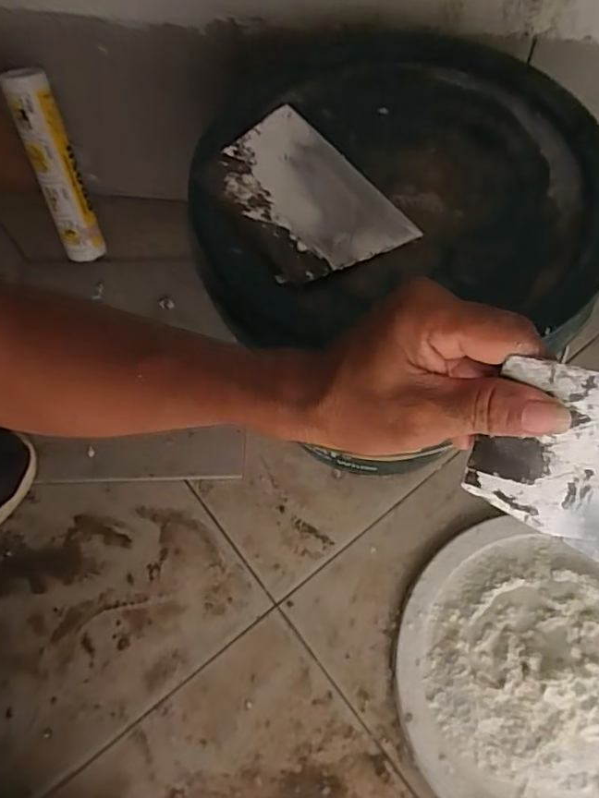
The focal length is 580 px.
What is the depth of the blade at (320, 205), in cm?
40.3
